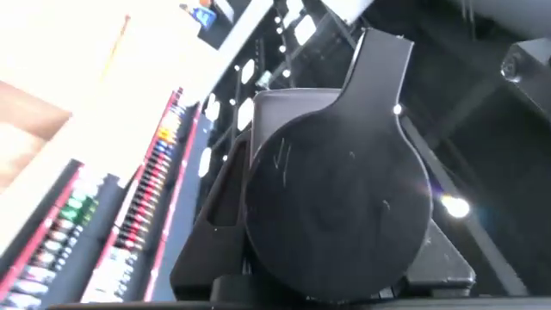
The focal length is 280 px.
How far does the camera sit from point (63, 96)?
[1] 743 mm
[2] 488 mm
1

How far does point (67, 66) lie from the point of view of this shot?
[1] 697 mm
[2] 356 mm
1

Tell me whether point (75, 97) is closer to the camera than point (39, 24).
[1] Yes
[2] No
2

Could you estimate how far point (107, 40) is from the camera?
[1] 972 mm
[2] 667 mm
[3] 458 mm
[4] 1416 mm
2

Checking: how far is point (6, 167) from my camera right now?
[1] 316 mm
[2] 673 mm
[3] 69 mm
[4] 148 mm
2

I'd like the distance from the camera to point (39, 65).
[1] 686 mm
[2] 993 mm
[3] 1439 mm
1

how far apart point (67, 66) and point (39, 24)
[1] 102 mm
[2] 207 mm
1

